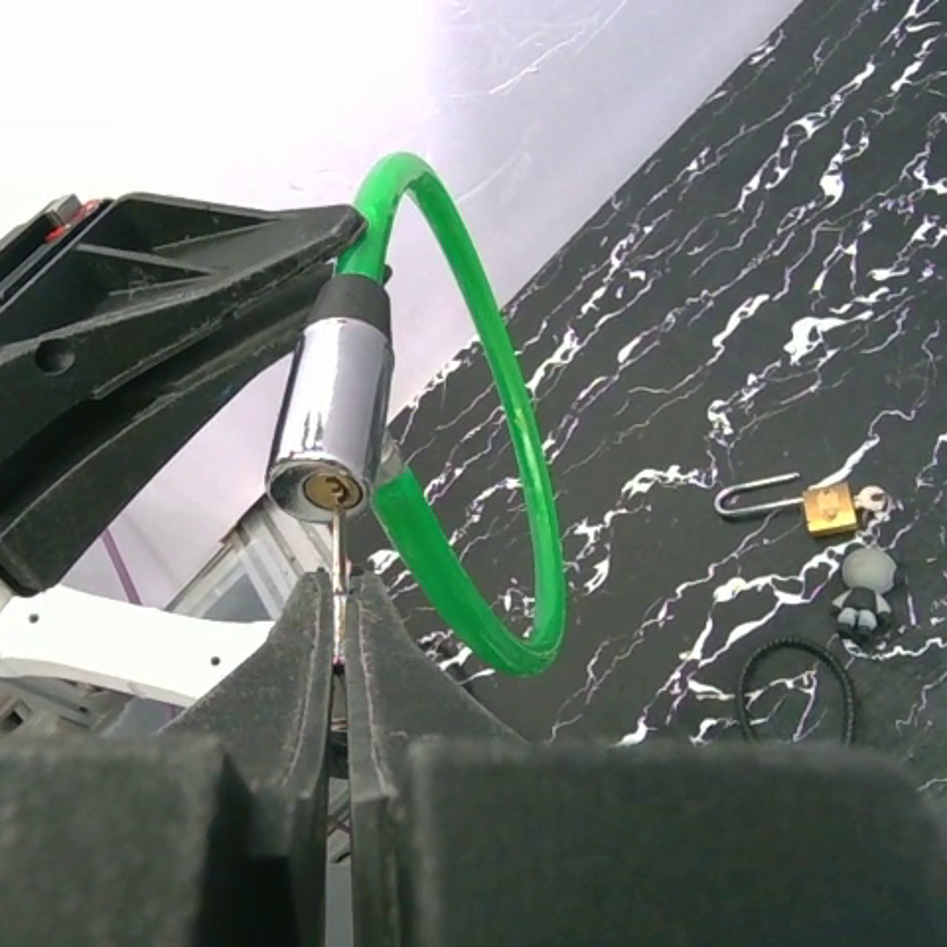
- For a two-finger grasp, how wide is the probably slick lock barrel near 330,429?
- About 2.0 cm
